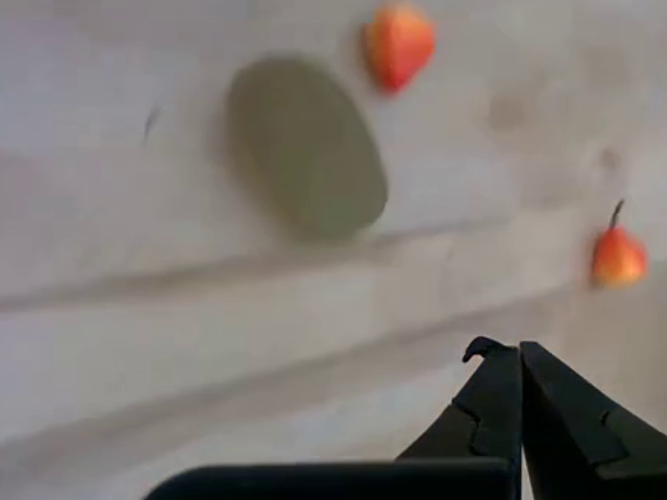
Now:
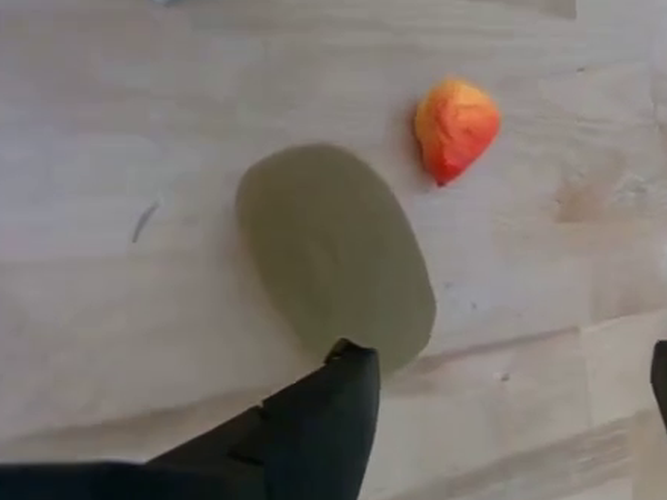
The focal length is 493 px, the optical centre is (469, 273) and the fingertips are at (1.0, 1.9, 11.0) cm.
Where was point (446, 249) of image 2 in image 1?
[398, 146]
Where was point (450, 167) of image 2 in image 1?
[396, 79]
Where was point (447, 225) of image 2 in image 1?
[399, 126]
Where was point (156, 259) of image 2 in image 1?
[164, 151]
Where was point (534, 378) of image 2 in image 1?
[474, 254]
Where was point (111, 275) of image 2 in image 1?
[130, 163]
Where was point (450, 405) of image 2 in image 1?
[403, 273]
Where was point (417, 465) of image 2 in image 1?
[378, 319]
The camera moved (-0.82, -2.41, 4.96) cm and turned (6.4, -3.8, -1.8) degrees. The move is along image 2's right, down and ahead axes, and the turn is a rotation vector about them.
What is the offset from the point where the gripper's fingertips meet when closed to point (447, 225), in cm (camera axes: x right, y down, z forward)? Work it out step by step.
In image 1: (399, 126)
Lens distortion: small
With the camera's turn undone = (399, 126) rotated by (-6.4, 3.8, 1.8) degrees = (437, 184)
Shift in y = 184 - 225 = -41 px
Pixels from centre = 184 - 273 = -89 px
Depth = (focal length * move down - pixels from centre * move ahead) / shift = (493 * (-2.41) - (-89) * 4.96) / (-41) = (-1188.13 - (-441.44)) / (-41) = -746.69 / (-41) = 18.2 cm
Right of the camera = (x - centre x) * depth / focal length = (447 - 469) * 18.2 / 493 = -0.8 cm
Down from the camera = (y - centre y) * depth / focal length = (225 - 273) * 18.2 / 493 = -1.8 cm
Offset = (right, down, depth) - fingertips = (-0.8, -1.8, 18.2) - (1.0, 1.9, 11.0) = (-1.8, -3.7, 7.2) cm
Between the fingers? no
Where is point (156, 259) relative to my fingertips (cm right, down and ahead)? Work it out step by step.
In image 1: (164, 151)
Lens distortion: small
With the camera's turn undone = (164, 151) rotated by (-6.4, 3.8, 1.8) degrees = (216, 203)
Shift in x = 216 - 156 = 60 px
Pixels from centre = 216 - 469 = -253 px
Depth = (focal length * move right - pixels from centre * move ahead) / shift = (493 * (-0.82) - (-253) * 4.96) / 60 = (-404.26 - (-1254.88)) / 60 = 850.62 / 60 = 14.2 cm
Right of the camera = (x - centre x) * depth / focal length = (156 - 469) * 14.2 / 493 = -9.0 cm
Down from the camera = (y - centre y) * depth / focal length = (259 - 273) * 14.2 / 493 = -0.4 cm
Offset = (right, down, depth) - fingertips = (-9.0, -0.4, 14.2) - (1.0, 1.9, 11.0) = (-10.0, -2.3, 3.2) cm
Between the fingers? no
